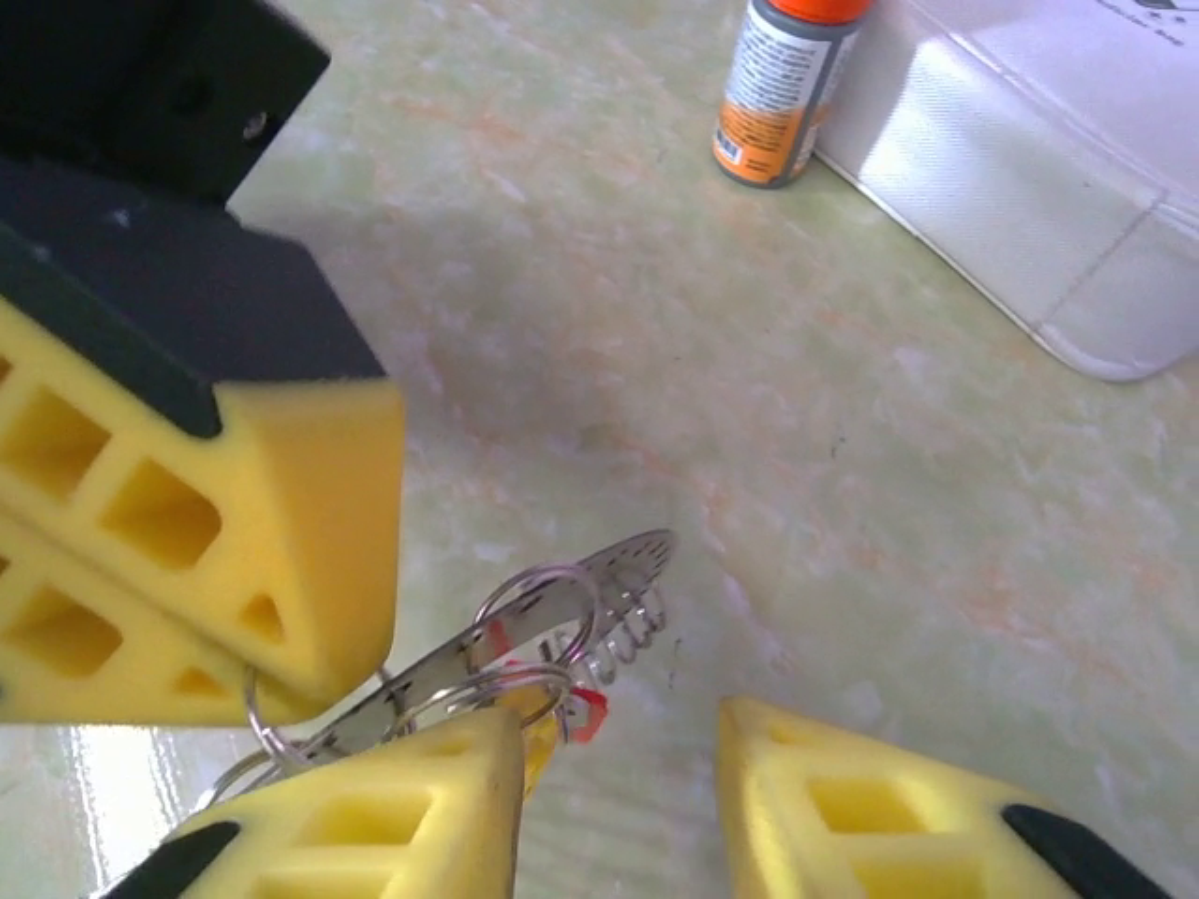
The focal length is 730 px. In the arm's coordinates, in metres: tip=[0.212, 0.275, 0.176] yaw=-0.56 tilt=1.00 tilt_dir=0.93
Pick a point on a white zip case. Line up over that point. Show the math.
White zip case: pixel (1050, 169)
Going straight down, the gripper lands at: (565, 837)
Gap right in the image ≈ 0.200 m
Gap up in the image ≈ 0.242 m
Image right, in the arm's axes = (cos(yaw), sin(yaw)) = (cos(-0.56), sin(-0.56)) = (0.847, -0.531)
Image up, in the arm's axes = (-sin(yaw), cos(yaw)) = (0.531, 0.847)
Move = gap right * image right + gap up * image up = 0.200 * (0.847, -0.531) + 0.242 * (0.531, 0.847) = (0.298, 0.099) m
New position = tip + move = (0.212, 0.275) + (0.298, 0.099) = (0.510, 0.374) m
Distance to move = sqrt(0.298^2 + 0.099^2) = 0.314 m
Lined up to begin with (within 0.02 m)? 0.314 >= 0.02, so no
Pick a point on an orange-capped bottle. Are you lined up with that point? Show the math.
Orange-capped bottle: pixel (784, 85)
Going straight down, the gripper lands at: (565, 837)
Gap right in the image ≈ 0.096 m
Gap up in the image ≈ 0.304 m
Image right, in the arm's axes = (cos(yaw), sin(yaw)) = (cos(-0.56), sin(-0.56)) = (0.847, -0.531)
Image up, in the arm's axes = (-sin(yaw), cos(yaw)) = (0.531, 0.847)
Move = gap right * image right + gap up * image up = 0.096 * (0.847, -0.531) + 0.304 * (0.531, 0.847) = (0.243, 0.207) m
New position = tip + move = (0.212, 0.275) + (0.243, 0.207) = (0.455, 0.482) m
Distance to move = sqrt(0.243^2 + 0.207^2) = 0.319 m
Lined up (within 0.02 m)? 0.319 >= 0.02, so no
